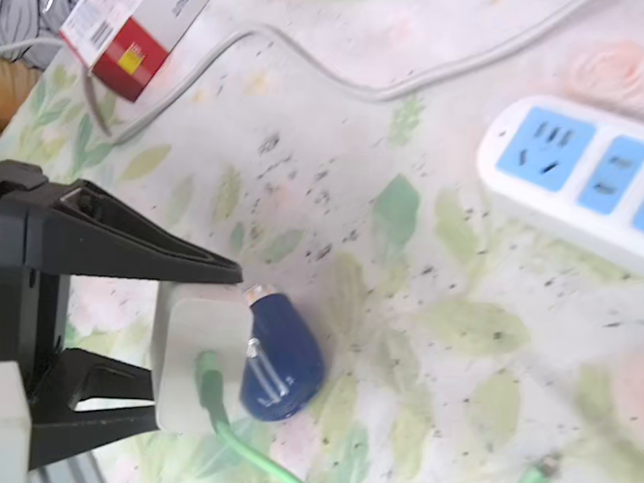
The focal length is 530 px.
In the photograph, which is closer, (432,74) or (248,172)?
(432,74)

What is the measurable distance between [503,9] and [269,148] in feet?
0.574

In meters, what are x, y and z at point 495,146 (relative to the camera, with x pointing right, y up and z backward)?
(0.087, 0.043, -0.269)

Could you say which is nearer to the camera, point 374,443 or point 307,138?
point 374,443

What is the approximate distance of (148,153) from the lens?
471 mm

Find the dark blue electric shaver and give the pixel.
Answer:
(281, 364)

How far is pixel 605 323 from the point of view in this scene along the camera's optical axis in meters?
0.240

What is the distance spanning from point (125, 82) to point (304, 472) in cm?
37.1

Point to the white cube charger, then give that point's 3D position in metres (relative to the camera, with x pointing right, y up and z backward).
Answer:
(188, 352), at (-0.052, -0.041, -0.204)

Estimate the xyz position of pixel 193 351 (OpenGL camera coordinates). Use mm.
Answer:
(-50, -41, -205)

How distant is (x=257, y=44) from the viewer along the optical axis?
0.446 m

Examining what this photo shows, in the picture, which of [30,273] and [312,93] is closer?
[30,273]

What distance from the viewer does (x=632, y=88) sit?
0.275 m

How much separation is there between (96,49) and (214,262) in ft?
1.160

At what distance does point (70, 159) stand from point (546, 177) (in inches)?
18.14

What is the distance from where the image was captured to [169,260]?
0.673 ft

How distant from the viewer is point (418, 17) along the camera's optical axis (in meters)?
0.367

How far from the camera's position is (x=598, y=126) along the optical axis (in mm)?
247

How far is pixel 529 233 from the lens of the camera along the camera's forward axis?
0.273 m
